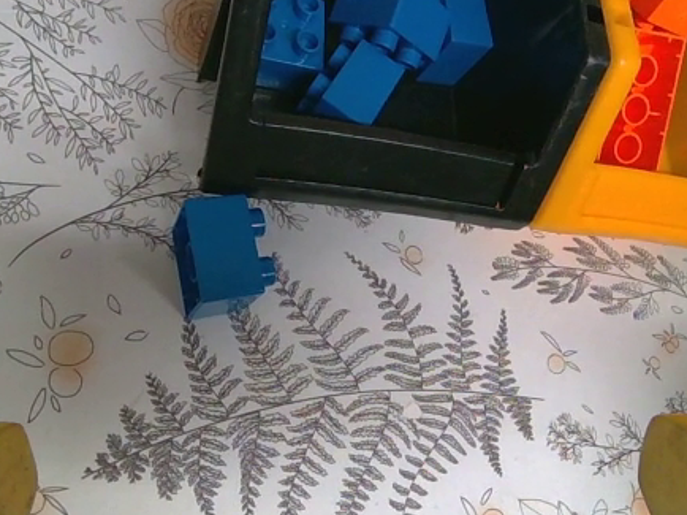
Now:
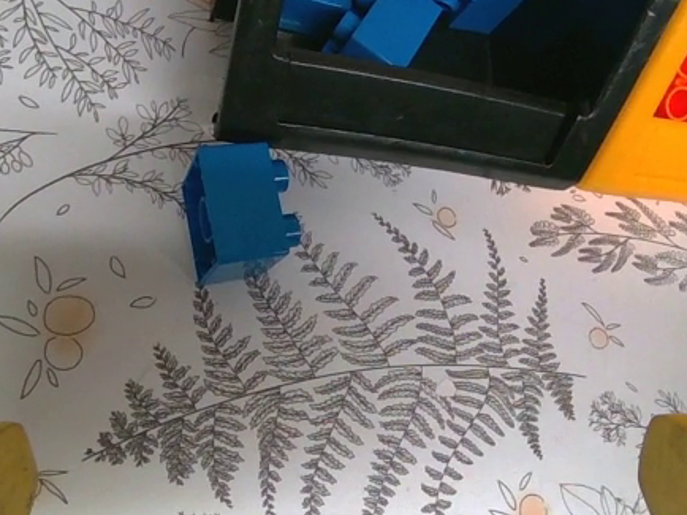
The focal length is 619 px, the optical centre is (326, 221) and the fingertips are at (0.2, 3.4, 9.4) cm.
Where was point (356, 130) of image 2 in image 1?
[326, 182]
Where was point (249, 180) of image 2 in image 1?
[229, 227]
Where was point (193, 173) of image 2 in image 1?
[181, 221]
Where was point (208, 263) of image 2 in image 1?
[193, 301]
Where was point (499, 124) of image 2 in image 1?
[455, 173]
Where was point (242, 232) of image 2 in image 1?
[223, 273]
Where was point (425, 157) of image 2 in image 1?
[388, 204]
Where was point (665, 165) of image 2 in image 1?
[610, 206]
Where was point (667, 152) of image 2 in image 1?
[610, 195]
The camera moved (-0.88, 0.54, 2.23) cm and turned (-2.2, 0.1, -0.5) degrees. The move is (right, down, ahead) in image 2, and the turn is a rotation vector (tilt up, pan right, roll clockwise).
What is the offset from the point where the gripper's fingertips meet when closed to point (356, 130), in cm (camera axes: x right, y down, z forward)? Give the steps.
Match in image 1: (326, 182)
Lens distortion: small
With the camera's turn undone = (326, 182) rotated by (2.2, -0.1, 0.5) degrees = (325, 158)
Parallax in x = 325 − 356 = -31 px
Pixels from centre = 325 − 326 = -1 px
Depth = (focal length × move right − pixels from centre × move ahead) ÷ parallax = (619 × (-0.88) − (-1) × 2.23) ÷ (-31) = (-544.72 − (-2.23)) ÷ (-31) = -542.49 ÷ (-31) = 17.5 cm
Right of the camera = (x − centre x) × depth ÷ focal length = (356 − 326) × 17.5 ÷ 619 = 0.8 cm
Down from the camera = (y − centre y) × depth ÷ focal length = (130 − 221) × 17.5 ÷ 619 = -2.6 cm
Offset = (right, down, depth) − fingertips = (0.8, -2.6, 17.5) − (0.2, 3.4, 9.4) = (0.6, -6.0, 8.1) cm
Between the fingers? no
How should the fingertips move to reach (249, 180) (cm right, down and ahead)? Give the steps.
Match in image 1: (229, 227)
Lens distortion: small
With the camera's turn undone = (229, 227) rotated by (2.2, -0.1, 0.5) degrees = (228, 202)
Parallax in y = 202 − 180 = 22 px
Pixels from centre = 202 − 221 = -19 px
Depth = (focal length × move down − pixels from centre × move ahead) ÷ parallax = (619 × 0.54 − (-19) × 2.23) ÷ 22 = (334.26 − (-42.37)) ÷ 22 = 376.63 ÷ 22 = 17.1 cm
Right of the camera = (x − centre x) × depth ÷ focal length = (249 − 326) × 17.1 ÷ 619 = -2.1 cm
Down from the camera = (y − centre y) × depth ÷ focal length = (180 − 221) × 17.1 ÷ 619 = -1.1 cm
Offset = (right, down, depth) − fingertips = (-2.1, -1.1, 17.1) − (0.2, 3.4, 9.4) = (-2.3, -4.5, 7.7) cm
Between the fingers? no
